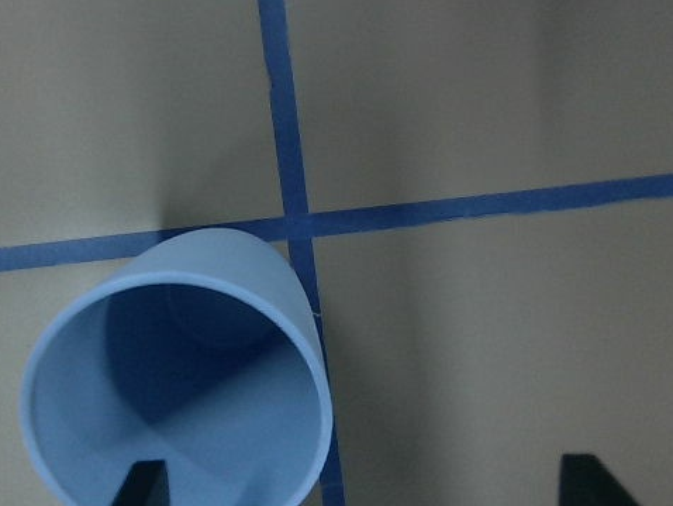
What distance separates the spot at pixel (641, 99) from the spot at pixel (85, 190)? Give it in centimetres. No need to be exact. I get 22 centimetres.
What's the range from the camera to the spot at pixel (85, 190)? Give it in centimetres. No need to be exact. Its depth is about 25 centimetres.
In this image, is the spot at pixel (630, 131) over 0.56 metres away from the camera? no
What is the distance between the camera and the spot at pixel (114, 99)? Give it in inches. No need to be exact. I'd estimate 10 inches.
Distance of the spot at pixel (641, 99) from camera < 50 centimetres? yes
